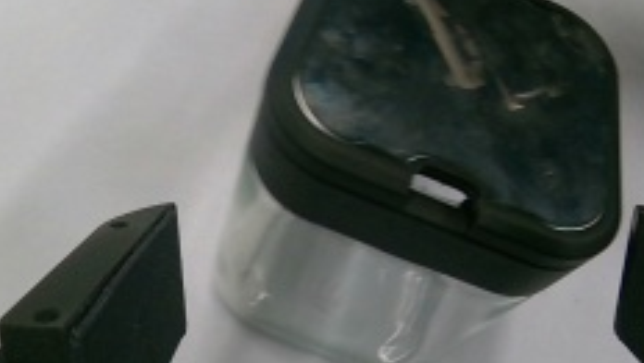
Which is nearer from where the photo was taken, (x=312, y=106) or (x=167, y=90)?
(x=312, y=106)

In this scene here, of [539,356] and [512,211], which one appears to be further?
[539,356]

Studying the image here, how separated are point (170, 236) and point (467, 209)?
0.170 ft

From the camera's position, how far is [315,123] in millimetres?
108

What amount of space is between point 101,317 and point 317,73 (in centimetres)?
6.1

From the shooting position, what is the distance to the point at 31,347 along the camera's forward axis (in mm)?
67

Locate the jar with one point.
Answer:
[351, 286]

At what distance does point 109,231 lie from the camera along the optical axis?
91 mm

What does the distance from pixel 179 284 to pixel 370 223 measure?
0.036m

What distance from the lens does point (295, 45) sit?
118mm

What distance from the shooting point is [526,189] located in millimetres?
111

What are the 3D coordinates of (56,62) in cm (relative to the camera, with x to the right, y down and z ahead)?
(-8.8, -3.9, 20.6)

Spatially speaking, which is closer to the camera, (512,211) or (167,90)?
(512,211)

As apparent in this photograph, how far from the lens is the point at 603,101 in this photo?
0.432ft

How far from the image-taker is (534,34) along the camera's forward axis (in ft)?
0.452

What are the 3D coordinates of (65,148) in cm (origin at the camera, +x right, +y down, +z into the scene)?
(-7.8, -1.0, 18.8)

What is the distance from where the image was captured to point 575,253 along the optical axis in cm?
9.9

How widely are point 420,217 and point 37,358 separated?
0.212ft
